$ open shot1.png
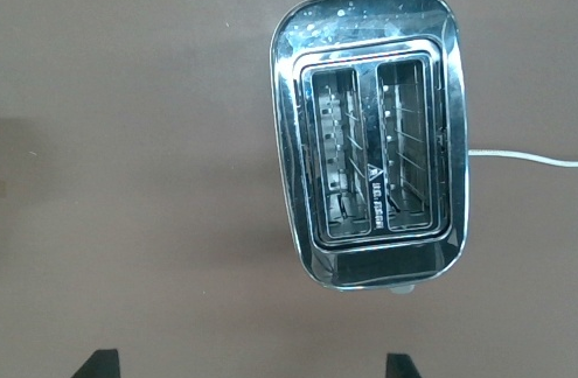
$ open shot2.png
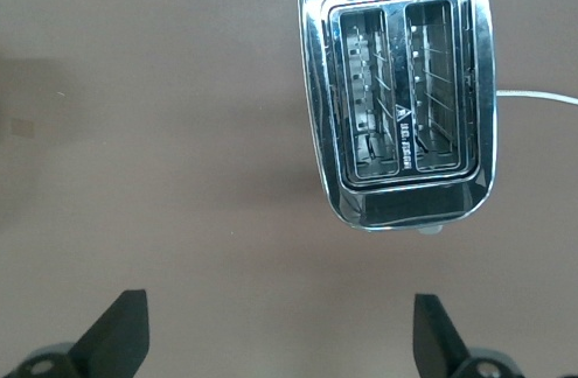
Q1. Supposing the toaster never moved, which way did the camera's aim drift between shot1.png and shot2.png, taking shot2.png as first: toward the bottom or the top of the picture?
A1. The top

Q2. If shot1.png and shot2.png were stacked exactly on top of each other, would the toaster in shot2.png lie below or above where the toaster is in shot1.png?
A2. Above

